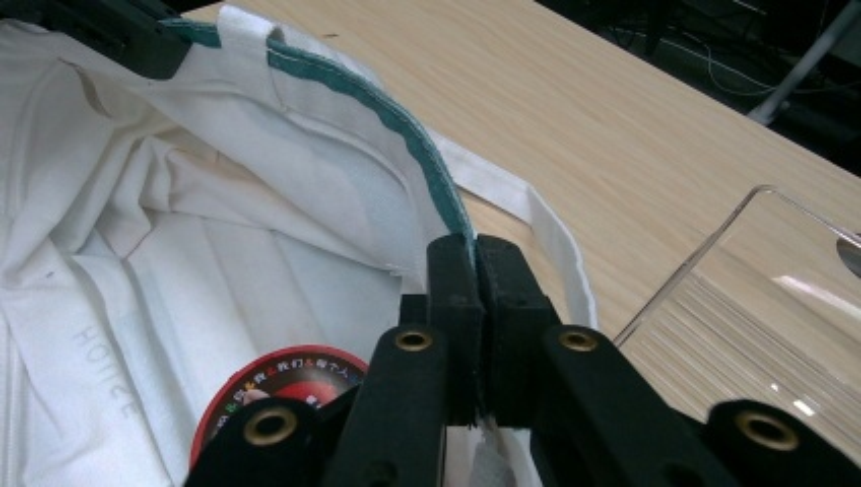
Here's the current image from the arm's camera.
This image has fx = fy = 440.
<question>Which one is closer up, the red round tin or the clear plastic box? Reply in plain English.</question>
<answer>Closer: the red round tin</answer>
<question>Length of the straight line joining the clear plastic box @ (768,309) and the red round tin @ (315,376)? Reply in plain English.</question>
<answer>About 27 cm, straight-line.</answer>
